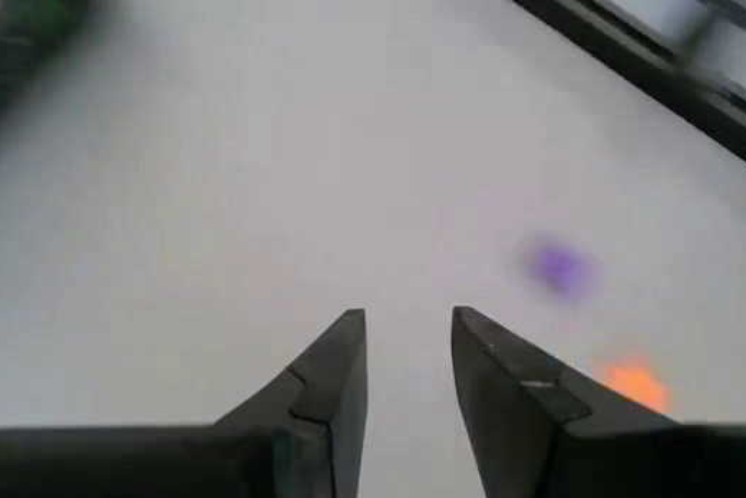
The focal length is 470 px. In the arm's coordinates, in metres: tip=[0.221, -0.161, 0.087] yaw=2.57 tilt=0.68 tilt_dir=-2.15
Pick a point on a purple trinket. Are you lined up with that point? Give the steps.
Purple trinket: at (560, 266)
Going straight down, the gripper lands at: (384, 374)
Gap right in the picture ~ 0.082 m
Gap up in the picture ~ 0.049 m
Picture right, in the arm's axes = (cos(yaw), sin(yaw)) = (cos(2.57), sin(2.57)) = (-0.841, 0.541)
Picture up, in the arm's axes = (-sin(yaw), cos(yaw)) = (-0.541, -0.841)
Move = gap right * picture right + gap up * picture up = 0.082 * (-0.841, 0.541) + 0.049 * (-0.541, -0.841) = (-0.095, 0.003) m
Target = tip + move = (0.221, -0.161) + (-0.095, 0.003) = (0.126, -0.158) m
Distance to move = sqrt((-0.095)**2 + 0.003**2) = 0.095 m
Lined up (within 0.02 m)? 0.095 >= 0.02, so no
